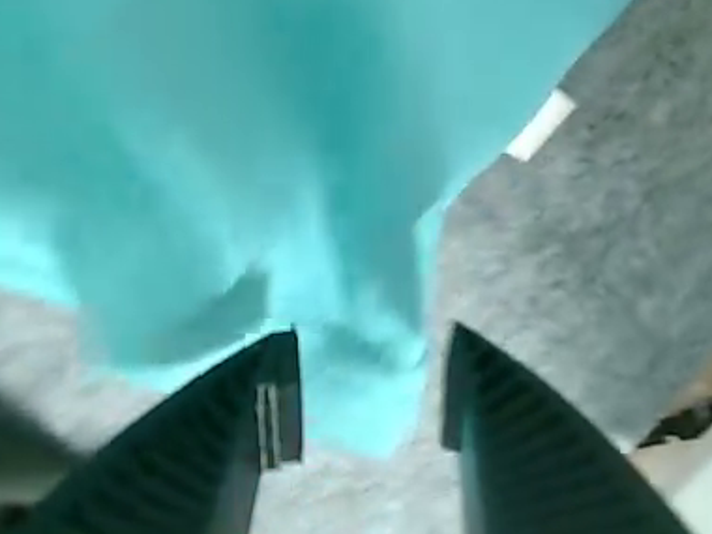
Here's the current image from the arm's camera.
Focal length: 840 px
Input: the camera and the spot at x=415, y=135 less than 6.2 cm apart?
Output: No.
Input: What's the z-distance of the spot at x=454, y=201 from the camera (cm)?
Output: 15.5 cm.
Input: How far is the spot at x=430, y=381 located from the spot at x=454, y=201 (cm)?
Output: 4.4 cm.
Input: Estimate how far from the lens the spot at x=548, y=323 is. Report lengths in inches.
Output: 7.2 in.
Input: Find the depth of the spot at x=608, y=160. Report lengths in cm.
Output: 16.2 cm.
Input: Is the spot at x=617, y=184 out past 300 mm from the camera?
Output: No.
